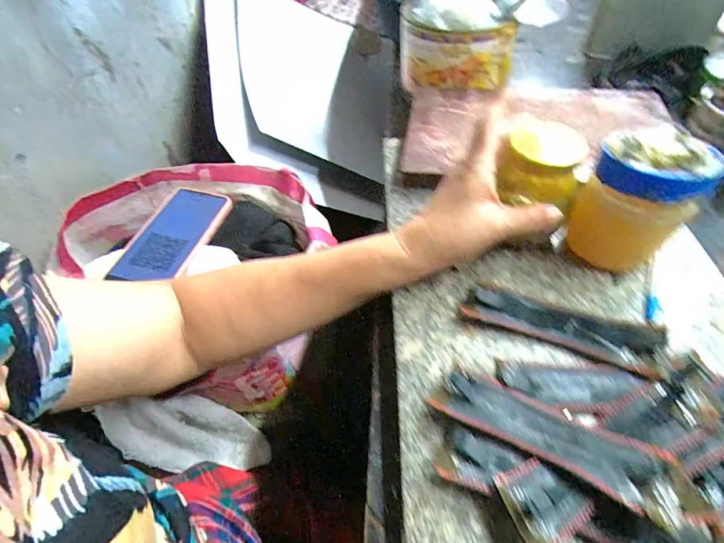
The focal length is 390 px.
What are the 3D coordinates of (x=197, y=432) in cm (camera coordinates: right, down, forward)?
(-20.4, 20.0, 48.3)

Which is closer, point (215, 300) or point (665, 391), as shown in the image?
point (665, 391)

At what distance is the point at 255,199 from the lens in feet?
1.800

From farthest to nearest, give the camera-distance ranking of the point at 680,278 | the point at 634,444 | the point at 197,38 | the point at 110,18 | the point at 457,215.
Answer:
1. the point at 197,38
2. the point at 110,18
3. the point at 680,278
4. the point at 457,215
5. the point at 634,444

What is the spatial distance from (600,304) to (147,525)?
364mm

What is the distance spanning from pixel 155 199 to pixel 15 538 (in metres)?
0.435

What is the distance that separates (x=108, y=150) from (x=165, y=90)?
0.836ft

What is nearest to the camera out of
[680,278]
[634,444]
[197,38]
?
[634,444]

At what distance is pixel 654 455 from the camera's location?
0.712ft

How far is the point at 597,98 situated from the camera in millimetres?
457

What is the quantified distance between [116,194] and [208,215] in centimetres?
16.1

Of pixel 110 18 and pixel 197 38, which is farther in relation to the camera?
pixel 197 38

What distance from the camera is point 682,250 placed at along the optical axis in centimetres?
32.8

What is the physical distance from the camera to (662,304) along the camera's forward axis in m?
0.306

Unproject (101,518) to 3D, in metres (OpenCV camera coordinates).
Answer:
(-0.143, 0.136, 0.214)

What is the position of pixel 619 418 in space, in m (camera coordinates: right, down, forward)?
(0.164, 0.094, 0.247)

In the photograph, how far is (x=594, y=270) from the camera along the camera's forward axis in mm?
333

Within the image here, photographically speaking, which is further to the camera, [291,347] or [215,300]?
[291,347]

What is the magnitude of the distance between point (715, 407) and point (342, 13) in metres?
1.422

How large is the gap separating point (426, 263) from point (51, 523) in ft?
0.882

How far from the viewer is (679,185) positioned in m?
0.256

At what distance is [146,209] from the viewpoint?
541mm

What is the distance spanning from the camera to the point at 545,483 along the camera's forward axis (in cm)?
22.4
